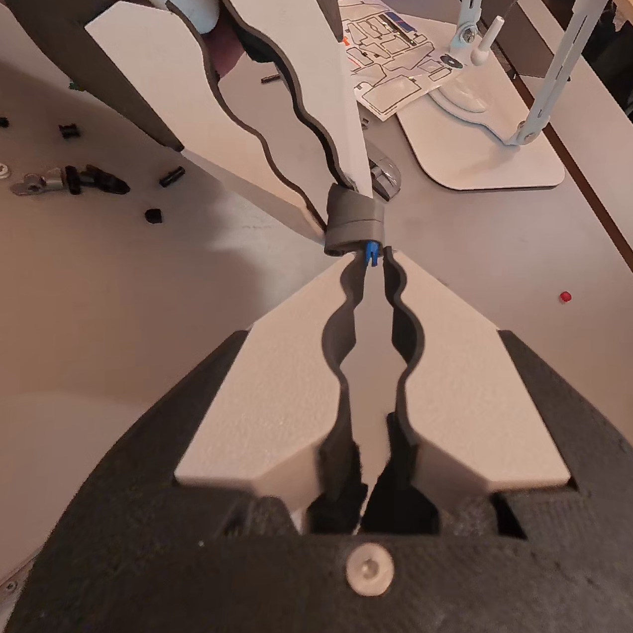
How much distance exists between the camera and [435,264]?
0.894ft

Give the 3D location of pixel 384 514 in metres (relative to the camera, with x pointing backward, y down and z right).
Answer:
(-0.200, 0.096, 0.037)

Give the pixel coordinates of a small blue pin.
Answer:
(371, 254)

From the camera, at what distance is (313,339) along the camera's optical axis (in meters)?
0.093

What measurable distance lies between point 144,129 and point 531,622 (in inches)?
6.08

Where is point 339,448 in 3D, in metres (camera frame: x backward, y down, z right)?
(-0.074, 0.023, 0.005)

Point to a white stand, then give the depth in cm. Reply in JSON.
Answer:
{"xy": [480, 145], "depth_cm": 33.5}

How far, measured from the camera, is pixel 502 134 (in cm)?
34.3

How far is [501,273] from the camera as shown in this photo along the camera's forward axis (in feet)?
0.929

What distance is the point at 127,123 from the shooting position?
0.261m

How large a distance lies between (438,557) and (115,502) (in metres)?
0.048

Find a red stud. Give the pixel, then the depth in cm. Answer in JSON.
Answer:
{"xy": [565, 296], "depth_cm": 28.5}

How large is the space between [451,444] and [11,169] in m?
0.263

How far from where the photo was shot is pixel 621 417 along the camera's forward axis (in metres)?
0.255

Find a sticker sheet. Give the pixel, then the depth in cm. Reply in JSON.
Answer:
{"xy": [398, 47], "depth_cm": 36.1}

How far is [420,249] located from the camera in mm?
276

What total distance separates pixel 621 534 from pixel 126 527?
0.070 metres

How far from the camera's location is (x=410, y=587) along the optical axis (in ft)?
0.160

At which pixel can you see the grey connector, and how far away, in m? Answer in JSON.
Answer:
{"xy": [354, 223], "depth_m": 0.143}
